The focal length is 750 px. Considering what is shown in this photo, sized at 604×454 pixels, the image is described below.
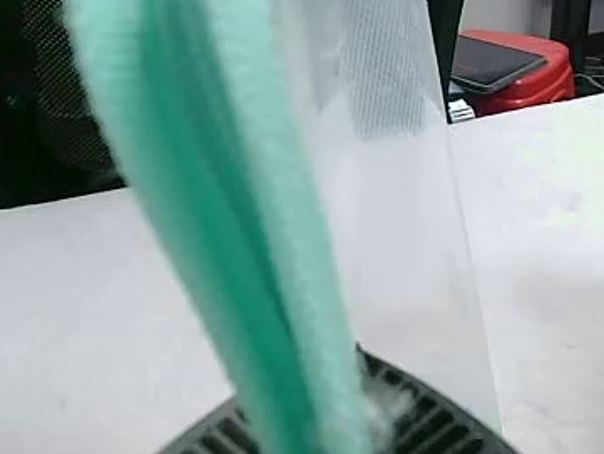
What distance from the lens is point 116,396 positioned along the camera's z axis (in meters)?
0.337

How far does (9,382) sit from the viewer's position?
35.7 centimetres

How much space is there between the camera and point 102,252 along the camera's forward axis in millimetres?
432

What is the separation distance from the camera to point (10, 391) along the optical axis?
0.353 meters
